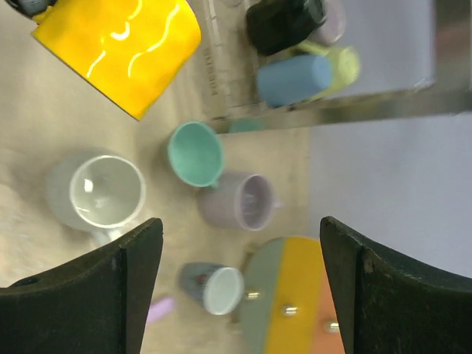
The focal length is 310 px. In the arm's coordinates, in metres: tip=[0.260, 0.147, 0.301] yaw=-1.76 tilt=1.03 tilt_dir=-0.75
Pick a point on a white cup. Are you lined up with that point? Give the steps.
White cup: pixel (94, 188)
Going straight down, the gripper lands at: (82, 190)
Offset right in the image ≈ 0.014 m
Offset up in the image ≈ 0.002 m
Image right, in the arm's axes = (cos(yaw), sin(yaw)) = (cos(-1.76), sin(-1.76)) = (-0.188, -0.982)
Image up, in the arm's axes = (-sin(yaw), cos(yaw)) = (0.982, -0.188)
Move = offset right · image right + offset up · image up = 0.014 · (-0.188, -0.982) + 0.002 · (0.982, -0.188) = (-0.001, -0.014) m
Target = tip + move = (0.260, 0.147) + (-0.001, -0.014) = (0.259, 0.133) m
Distance to move = √((-0.001)² + (-0.014)²) = 0.014 m
Lined up (within 0.02 m)? 0.014 < 0.02, so yes
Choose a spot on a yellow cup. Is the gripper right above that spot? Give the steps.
Yellow cup: pixel (128, 46)
Going straight down, the gripper lands at: (82, 190)
Offset right in the image ≈ -0.020 m (as if seen from straight overhead; perspective puts the point's pixel right of the landing spot)
Offset up in the image ≈ 0.104 m
Image right, in the arm's axes = (cos(yaw), sin(yaw)) = (cos(-1.76), sin(-1.76)) = (-0.188, -0.982)
Image up, in the arm's axes = (-sin(yaw), cos(yaw)) = (0.982, -0.188)
Move = offset right · image right + offset up · image up = -0.020 · (-0.188, -0.982) + 0.104 · (0.982, -0.188) = (0.106, 0.000) m
Target = tip + move = (0.260, 0.147) + (0.106, 0.000) = (0.366, 0.147) m
Distance to move = √(0.106² + 0.000²) = 0.106 m
Lined up (within 0.02 m)? 0.106 ≥ 0.02, so no
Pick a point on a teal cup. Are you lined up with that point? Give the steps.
Teal cup: pixel (194, 147)
Going straight down, the gripper lands at: (82, 190)
Offset right in the image ≈ 0.156 m
Offset up in the image ≈ 0.056 m
Image right, in the arm's axes = (cos(yaw), sin(yaw)) = (cos(-1.76), sin(-1.76)) = (-0.188, -0.982)
Image up, in the arm's axes = (-sin(yaw), cos(yaw)) = (0.982, -0.188)
Move = offset right · image right + offset up · image up = 0.156 · (-0.188, -0.982) + 0.056 · (0.982, -0.188) = (0.026, -0.164) m
Target = tip + move = (0.260, 0.147) + (0.026, -0.164) = (0.286, -0.017) m
Distance to move = √(0.026² + (-0.164)²) = 0.166 m
Lined up (within 0.02 m)? 0.166 ≥ 0.02, so no
